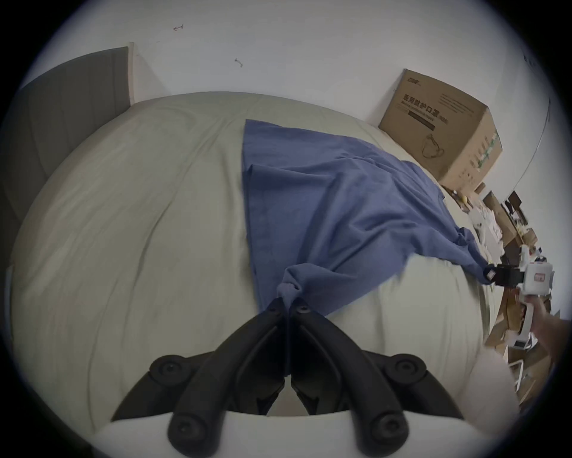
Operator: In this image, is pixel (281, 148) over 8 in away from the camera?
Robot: Yes
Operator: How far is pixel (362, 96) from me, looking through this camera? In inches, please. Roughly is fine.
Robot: It's 29 in away.
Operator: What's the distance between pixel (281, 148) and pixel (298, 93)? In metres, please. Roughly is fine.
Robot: Looks like 0.71 m.
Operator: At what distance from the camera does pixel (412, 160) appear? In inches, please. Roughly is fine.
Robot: 24 in or so.
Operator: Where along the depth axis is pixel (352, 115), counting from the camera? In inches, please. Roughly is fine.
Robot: Approximately 33 in.
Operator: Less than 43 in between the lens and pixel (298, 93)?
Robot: Yes
